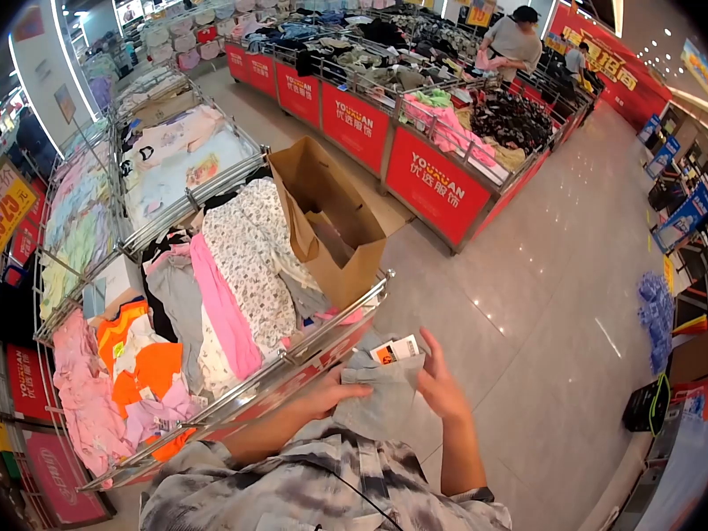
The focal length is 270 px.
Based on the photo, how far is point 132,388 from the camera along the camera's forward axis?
613mm

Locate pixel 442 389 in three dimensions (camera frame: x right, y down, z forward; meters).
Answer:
(0.134, 0.184, 0.362)

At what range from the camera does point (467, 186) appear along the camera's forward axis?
4.314ft

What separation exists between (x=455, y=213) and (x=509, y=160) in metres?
0.47

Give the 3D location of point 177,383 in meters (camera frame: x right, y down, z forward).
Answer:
(-0.546, 0.363, 0.650)

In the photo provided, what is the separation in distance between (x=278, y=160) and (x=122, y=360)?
0.85 meters

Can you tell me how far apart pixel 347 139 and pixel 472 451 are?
6.890 feet

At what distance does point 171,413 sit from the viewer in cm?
60.0

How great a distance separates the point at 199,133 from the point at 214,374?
4.140ft

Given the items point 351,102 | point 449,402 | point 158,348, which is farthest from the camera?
point 351,102

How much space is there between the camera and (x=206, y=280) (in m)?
0.81

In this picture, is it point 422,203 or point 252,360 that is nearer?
point 252,360

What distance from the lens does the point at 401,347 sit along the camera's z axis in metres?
0.40

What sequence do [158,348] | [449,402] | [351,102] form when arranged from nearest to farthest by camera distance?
[449,402] < [158,348] < [351,102]

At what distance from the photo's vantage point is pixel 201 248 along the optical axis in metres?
0.84

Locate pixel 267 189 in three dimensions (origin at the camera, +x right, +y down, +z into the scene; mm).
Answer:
(-313, -274, 922)

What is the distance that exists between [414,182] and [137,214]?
1.60 meters

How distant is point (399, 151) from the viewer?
62.61 inches

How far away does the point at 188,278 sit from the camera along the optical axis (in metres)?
0.82

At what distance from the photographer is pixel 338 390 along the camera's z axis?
0.37 metres

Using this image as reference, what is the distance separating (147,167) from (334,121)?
4.652 feet

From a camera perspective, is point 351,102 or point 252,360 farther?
point 351,102
